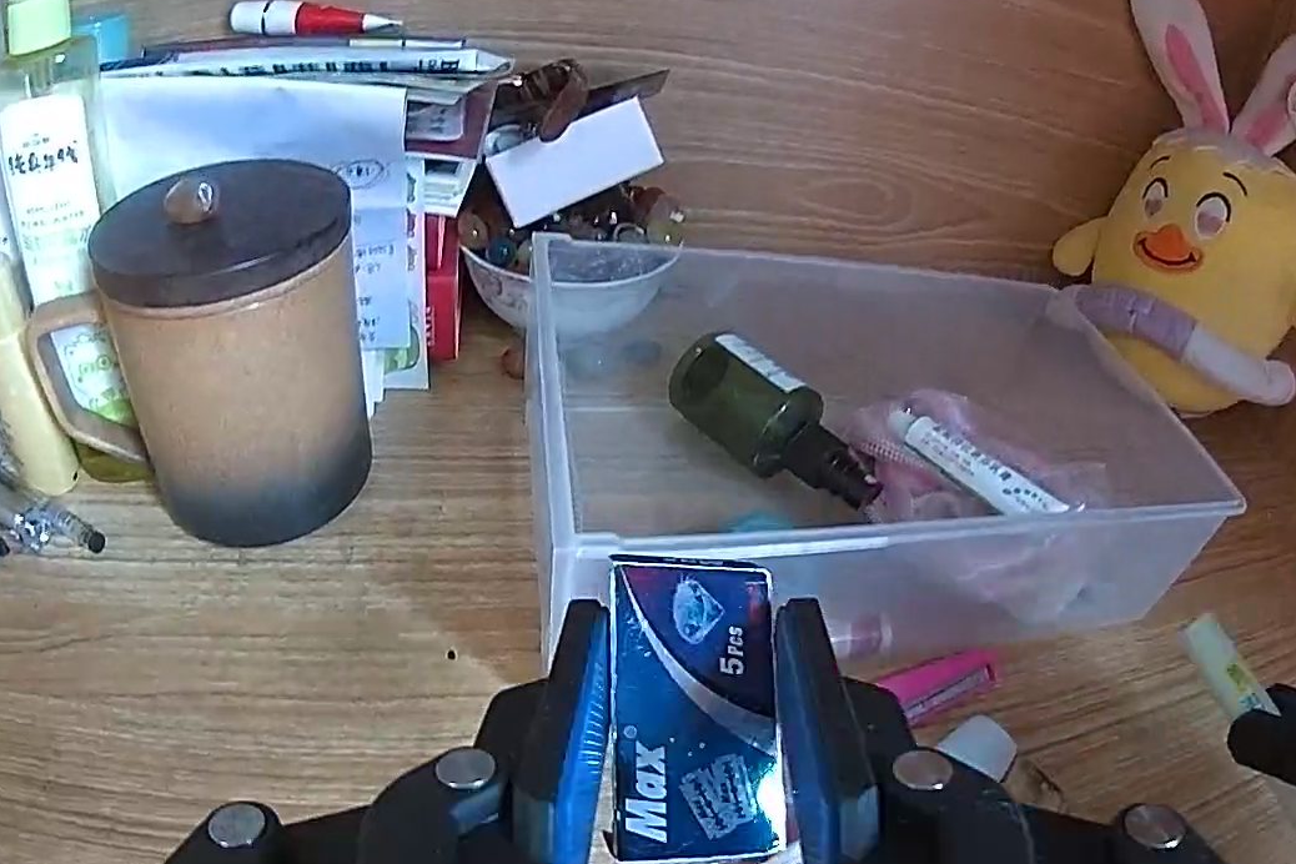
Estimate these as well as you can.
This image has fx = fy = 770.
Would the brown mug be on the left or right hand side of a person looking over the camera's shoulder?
left
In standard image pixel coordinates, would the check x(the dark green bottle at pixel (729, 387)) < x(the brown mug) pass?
no
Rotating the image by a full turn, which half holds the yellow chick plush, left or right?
right
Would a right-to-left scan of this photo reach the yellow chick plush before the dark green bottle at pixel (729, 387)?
yes
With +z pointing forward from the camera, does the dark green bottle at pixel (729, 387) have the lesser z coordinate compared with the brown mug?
no
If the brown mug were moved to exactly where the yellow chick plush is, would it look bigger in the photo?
no
